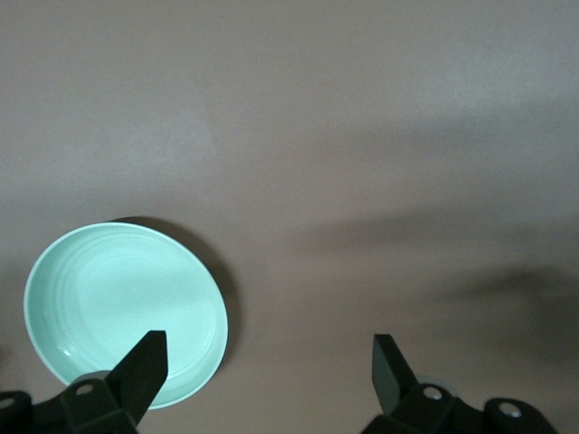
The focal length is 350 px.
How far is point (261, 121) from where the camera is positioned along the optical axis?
12.42 inches

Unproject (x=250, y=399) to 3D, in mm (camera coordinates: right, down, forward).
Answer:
(-46, 194, 380)

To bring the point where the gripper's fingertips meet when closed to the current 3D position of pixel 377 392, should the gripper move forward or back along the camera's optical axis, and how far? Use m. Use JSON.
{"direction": "back", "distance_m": 0.023}

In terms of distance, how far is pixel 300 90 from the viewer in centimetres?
30.8

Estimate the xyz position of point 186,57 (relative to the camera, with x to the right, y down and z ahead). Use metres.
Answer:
(-0.093, -0.144, 0.306)

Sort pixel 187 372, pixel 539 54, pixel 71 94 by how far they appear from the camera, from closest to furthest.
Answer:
pixel 539 54
pixel 71 94
pixel 187 372

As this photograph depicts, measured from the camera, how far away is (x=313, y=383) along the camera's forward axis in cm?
37.2

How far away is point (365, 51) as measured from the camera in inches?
11.78

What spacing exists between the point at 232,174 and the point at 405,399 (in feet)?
0.85

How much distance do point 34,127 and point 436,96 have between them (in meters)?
0.37

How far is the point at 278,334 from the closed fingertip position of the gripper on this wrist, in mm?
204

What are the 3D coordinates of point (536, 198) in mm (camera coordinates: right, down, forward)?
(225, -21, 321)

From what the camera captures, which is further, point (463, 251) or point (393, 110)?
point (463, 251)

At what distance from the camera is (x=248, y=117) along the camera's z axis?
31.5 cm

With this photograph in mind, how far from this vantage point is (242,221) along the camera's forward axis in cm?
33.6

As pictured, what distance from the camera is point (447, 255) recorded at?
33.6cm

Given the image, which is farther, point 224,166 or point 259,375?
point 259,375

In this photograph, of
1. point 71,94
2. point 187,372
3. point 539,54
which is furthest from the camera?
point 187,372

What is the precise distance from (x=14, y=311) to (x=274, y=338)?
0.28m

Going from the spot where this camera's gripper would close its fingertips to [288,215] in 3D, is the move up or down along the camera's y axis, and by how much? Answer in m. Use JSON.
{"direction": "up", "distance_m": 0.067}

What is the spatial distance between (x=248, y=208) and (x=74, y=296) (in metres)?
0.20

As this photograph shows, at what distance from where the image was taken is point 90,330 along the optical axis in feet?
1.20

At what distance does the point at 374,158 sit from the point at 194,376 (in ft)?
0.92

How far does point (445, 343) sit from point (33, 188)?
1.434 feet

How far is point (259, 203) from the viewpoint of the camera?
332 millimetres

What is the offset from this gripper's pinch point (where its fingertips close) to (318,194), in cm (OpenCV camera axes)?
(3.5, -8.7, 16.4)

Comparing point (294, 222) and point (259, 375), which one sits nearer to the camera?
point (294, 222)
